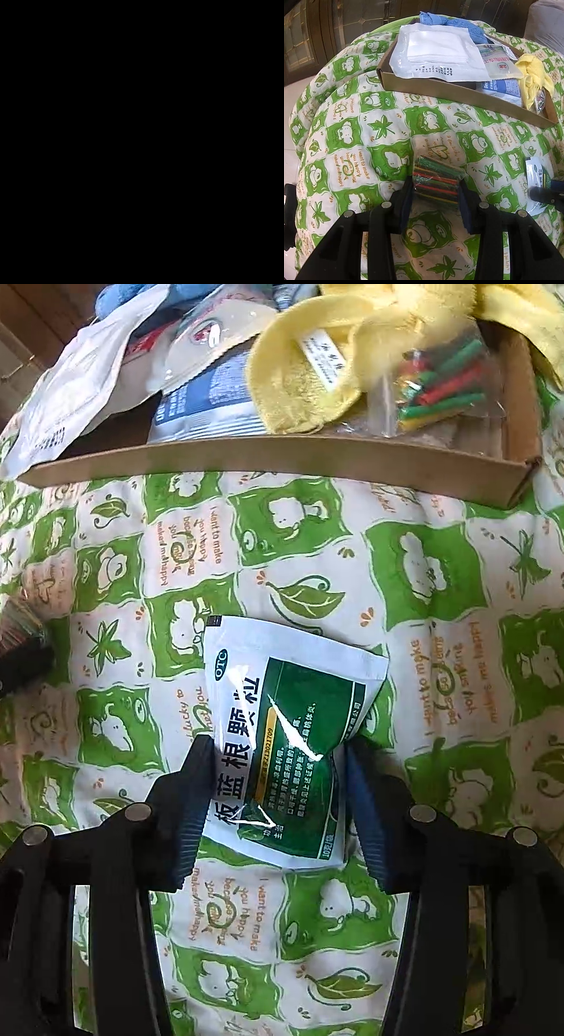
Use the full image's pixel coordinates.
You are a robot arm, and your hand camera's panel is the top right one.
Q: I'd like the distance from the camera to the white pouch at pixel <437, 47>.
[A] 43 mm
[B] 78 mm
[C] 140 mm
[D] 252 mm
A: C
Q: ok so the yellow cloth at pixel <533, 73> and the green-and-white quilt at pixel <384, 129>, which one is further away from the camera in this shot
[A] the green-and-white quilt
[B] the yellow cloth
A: B
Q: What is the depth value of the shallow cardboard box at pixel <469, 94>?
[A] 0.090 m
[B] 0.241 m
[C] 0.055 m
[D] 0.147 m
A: D
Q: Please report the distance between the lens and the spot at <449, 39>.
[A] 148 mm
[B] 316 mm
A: A
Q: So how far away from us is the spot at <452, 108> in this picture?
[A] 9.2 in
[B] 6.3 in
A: B
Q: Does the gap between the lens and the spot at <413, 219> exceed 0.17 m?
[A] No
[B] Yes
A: A
